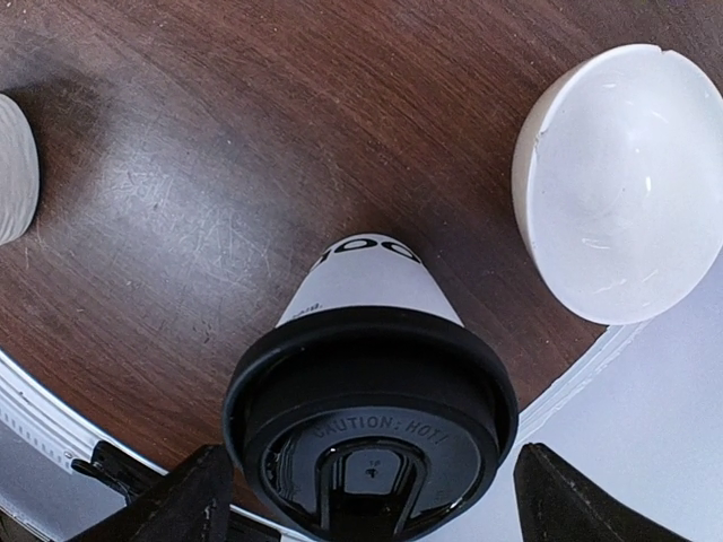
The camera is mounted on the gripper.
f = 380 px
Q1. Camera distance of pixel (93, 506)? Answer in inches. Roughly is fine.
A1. Looks like 13 in.

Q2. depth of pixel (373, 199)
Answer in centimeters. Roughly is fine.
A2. Depth: 19 cm.

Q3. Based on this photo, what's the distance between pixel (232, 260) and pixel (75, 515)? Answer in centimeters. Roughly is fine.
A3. They're about 49 cm apart.

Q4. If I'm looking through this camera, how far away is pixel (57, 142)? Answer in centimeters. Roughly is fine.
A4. Roughly 17 cm.

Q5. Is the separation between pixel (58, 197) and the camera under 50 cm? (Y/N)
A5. Y

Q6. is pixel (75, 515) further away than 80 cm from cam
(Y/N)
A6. N

